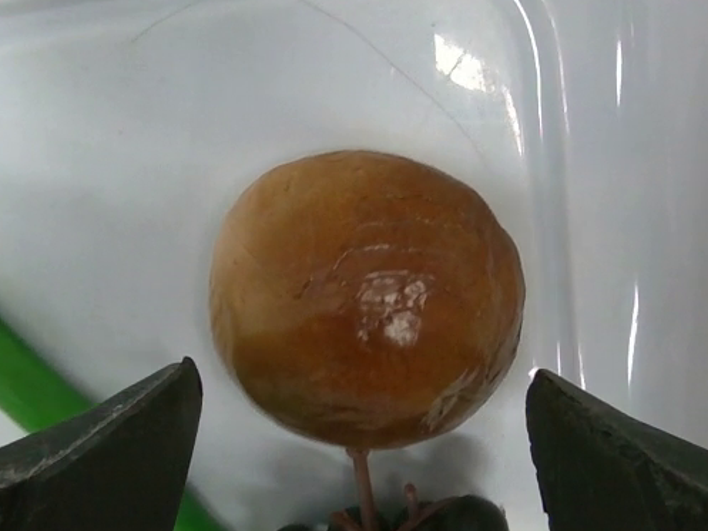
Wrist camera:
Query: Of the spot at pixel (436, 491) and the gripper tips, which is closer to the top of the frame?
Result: The gripper tips.
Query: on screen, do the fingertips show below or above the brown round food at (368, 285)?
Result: Below.
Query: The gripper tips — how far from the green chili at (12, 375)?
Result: 8.8 cm.
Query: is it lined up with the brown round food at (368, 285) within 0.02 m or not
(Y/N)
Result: N.
